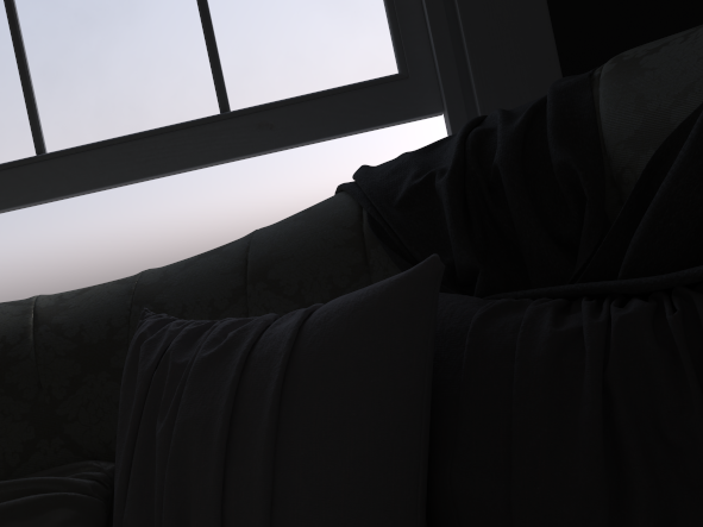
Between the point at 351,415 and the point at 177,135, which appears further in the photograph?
the point at 177,135

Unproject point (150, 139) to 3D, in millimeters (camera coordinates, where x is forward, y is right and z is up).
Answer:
(2313, -444, 273)

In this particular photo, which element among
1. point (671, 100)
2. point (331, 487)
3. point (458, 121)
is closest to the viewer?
point (331, 487)

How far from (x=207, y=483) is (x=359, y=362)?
243 millimetres

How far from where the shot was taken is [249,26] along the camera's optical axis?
234 centimetres

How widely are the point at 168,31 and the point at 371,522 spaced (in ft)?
4.71

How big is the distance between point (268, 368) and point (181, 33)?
4.01 ft

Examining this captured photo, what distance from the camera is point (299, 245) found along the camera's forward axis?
1730mm

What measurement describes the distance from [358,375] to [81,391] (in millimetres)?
591

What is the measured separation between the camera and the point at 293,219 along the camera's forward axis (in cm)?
182

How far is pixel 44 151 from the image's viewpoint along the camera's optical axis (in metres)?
2.34

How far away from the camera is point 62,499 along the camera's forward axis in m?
1.52

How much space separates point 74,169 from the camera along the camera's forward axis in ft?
7.60

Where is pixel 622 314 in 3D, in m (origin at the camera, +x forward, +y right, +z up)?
(1.29, 0.32, -0.06)

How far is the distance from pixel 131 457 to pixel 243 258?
443 millimetres

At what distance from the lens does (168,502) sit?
1.32 metres

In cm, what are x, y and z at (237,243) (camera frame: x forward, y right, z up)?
(182, -20, 3)

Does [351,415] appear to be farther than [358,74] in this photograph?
No

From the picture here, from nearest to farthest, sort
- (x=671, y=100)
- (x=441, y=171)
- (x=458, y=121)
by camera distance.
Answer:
(x=671, y=100) → (x=441, y=171) → (x=458, y=121)

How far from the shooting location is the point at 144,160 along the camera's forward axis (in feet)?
7.59

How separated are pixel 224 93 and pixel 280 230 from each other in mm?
641

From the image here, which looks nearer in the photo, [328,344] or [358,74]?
[328,344]

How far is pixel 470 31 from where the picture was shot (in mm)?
2217
